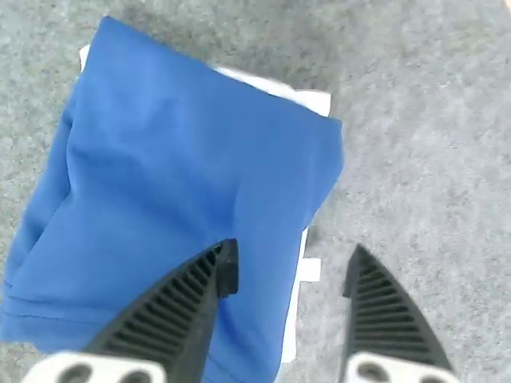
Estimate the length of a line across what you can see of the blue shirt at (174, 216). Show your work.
Real size ≈ 14.9 cm
Endpoints: (43, 175), (297, 256)
Size in the image = sqrt((297 - 43)^2 + (256 - 175)^2) = 267 px
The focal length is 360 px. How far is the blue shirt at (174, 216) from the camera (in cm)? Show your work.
Depth = focal length * real size / size in the image = 360 * 14.9 / 267 = 20.1 cm
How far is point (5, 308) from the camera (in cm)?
19.0
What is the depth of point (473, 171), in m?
0.235
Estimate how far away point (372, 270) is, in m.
0.110
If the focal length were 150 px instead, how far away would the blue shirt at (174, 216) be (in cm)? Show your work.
Depth = focal length * real size / size in the image = 150 * 14.9 / 267 = 8.4 cm
